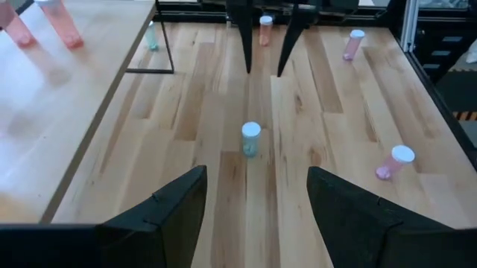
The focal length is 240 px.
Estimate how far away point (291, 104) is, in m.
0.457
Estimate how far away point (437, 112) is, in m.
0.448
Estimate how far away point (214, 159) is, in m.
0.384
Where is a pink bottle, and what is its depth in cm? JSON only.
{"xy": [401, 157], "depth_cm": 31.8}
